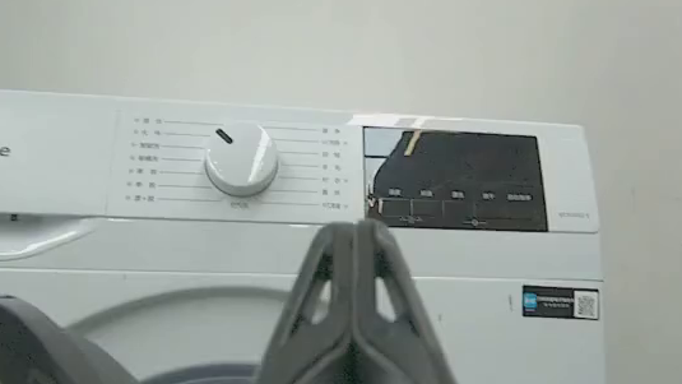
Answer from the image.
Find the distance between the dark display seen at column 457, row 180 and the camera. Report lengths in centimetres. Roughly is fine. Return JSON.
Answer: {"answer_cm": 51}
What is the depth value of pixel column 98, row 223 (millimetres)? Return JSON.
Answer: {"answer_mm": 478}
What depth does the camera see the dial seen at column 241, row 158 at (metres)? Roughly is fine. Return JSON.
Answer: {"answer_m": 0.49}
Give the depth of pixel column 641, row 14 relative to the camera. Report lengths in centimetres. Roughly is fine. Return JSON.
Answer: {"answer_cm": 111}
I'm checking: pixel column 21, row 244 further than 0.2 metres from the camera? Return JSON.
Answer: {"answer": true}
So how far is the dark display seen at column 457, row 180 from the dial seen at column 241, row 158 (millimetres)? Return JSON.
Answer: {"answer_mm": 175}
